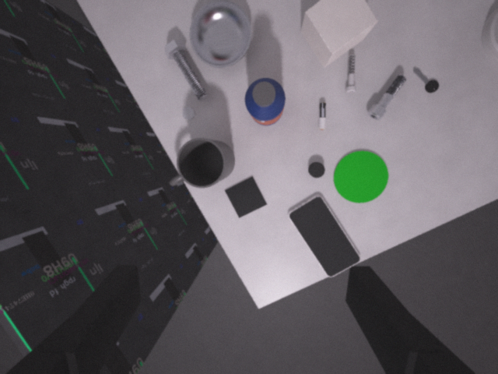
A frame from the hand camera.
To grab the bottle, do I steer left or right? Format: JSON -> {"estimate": "right"}
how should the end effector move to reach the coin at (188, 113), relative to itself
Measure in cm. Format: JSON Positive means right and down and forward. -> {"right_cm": -10.4, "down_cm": -8.6, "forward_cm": 37.8}
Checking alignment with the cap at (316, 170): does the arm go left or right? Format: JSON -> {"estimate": "right"}
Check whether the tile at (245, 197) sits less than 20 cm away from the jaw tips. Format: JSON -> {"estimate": false}
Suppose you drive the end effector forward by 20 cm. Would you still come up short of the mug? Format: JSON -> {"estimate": true}
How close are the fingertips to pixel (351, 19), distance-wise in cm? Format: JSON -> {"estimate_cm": 40.0}
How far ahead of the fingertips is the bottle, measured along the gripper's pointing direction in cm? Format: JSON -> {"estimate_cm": 24.5}
